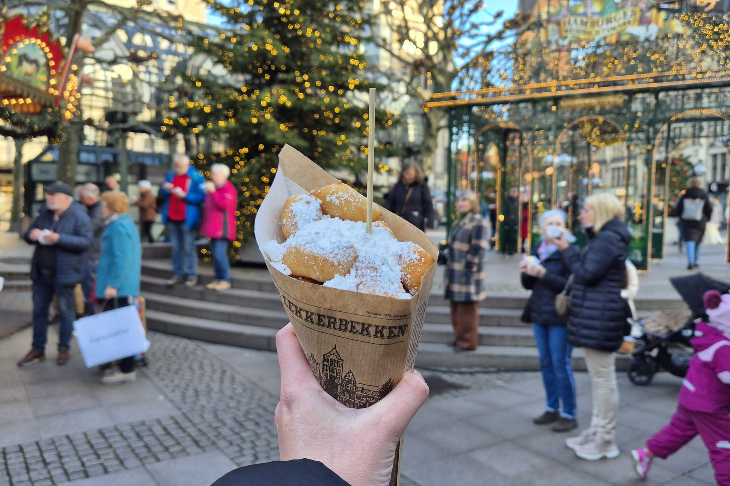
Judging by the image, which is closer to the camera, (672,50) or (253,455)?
(253,455)

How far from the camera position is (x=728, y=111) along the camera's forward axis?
11.4 meters

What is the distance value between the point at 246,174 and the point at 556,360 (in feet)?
22.2

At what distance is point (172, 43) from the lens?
14.3 metres

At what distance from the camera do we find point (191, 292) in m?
8.64

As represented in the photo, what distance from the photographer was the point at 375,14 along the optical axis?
48.1 feet

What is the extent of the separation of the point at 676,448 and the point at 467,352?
3113 mm

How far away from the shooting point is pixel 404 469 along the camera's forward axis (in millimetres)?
3967

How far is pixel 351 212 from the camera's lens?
1.61m

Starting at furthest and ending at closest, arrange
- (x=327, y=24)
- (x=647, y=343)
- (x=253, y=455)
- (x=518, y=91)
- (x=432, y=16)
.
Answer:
(x=432, y=16) > (x=518, y=91) > (x=327, y=24) > (x=647, y=343) > (x=253, y=455)

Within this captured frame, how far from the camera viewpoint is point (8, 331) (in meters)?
7.57

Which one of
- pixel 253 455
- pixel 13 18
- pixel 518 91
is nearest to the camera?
pixel 253 455

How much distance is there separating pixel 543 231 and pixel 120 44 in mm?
21906

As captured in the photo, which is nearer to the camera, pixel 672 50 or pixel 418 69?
pixel 672 50

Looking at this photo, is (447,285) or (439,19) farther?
(439,19)

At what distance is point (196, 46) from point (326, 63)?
2511 mm

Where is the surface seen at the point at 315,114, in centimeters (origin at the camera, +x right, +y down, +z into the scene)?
(-93, -239, 991)

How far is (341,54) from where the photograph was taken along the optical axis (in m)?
9.82

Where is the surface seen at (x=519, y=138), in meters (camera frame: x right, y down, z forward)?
(4.55, -3.10, 15.70)

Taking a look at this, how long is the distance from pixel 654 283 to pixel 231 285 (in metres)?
7.43

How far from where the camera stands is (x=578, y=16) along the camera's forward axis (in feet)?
38.8

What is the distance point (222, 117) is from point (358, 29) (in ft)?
10.7

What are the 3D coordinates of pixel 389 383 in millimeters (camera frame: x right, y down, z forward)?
(64, 364, 1382)
